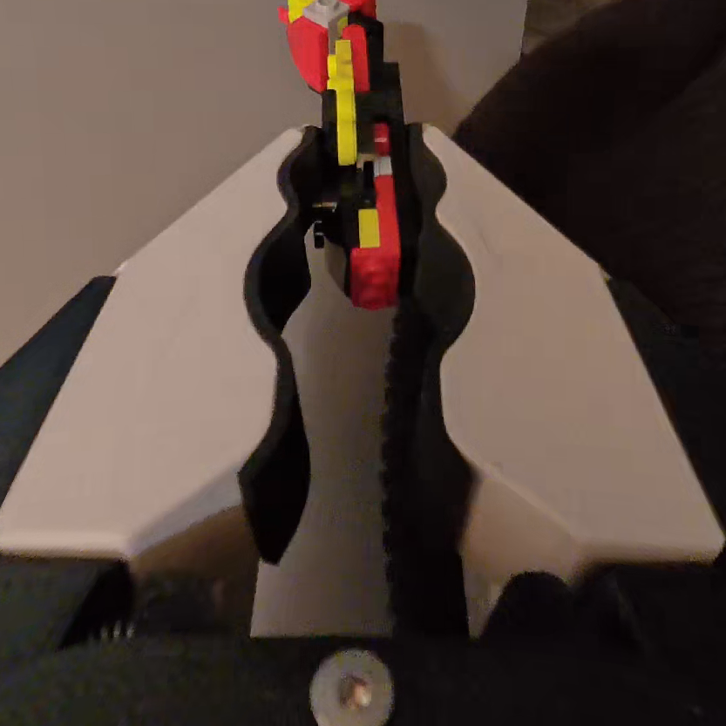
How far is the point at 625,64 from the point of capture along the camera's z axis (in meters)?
0.214

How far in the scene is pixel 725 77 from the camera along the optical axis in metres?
0.182

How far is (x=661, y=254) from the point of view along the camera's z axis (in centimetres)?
17.9

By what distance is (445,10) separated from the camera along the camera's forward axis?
23.3cm

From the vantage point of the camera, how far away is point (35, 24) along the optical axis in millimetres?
198

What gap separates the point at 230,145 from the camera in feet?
0.664

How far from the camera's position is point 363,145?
12.0cm

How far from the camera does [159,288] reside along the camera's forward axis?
0.094m

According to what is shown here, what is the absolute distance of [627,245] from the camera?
0.612 ft
